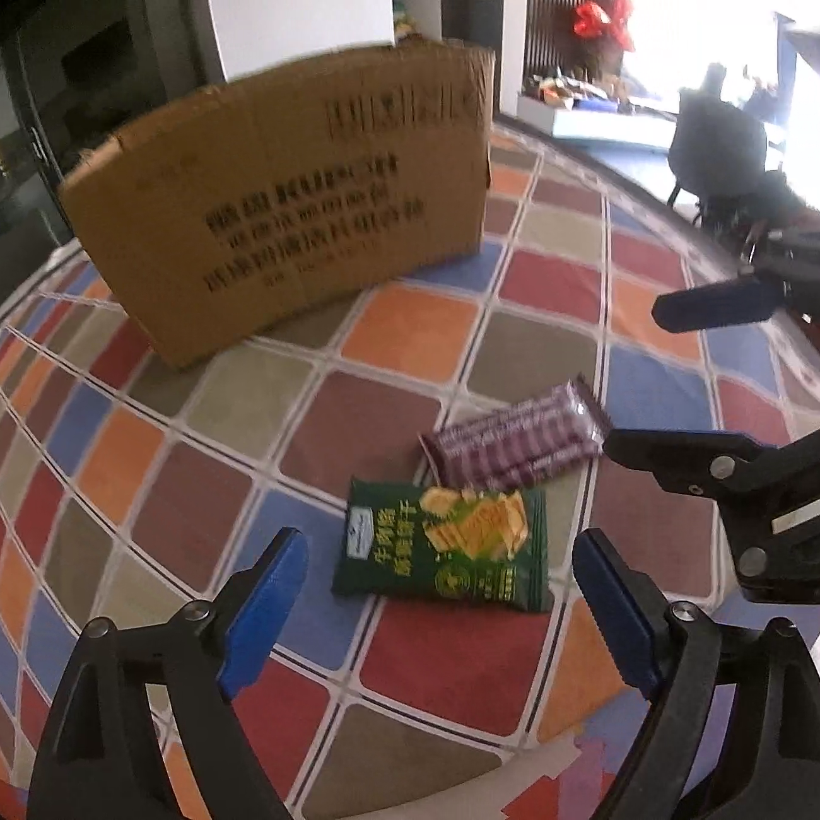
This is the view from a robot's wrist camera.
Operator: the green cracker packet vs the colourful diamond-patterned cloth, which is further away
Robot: the colourful diamond-patterned cloth
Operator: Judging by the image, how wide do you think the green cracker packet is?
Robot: 44 mm
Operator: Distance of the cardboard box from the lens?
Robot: 155 mm
